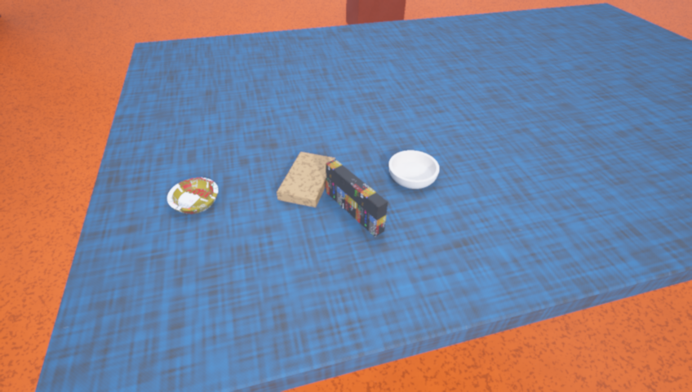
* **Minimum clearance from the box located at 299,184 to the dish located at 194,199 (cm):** 6.7
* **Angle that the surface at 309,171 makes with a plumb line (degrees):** 90
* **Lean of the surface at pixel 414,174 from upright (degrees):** 90
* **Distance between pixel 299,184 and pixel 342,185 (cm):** 5.8
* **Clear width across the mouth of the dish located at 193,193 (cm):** 4.6
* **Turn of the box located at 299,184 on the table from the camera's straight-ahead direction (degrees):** 14
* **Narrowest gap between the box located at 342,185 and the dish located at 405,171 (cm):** 6.0
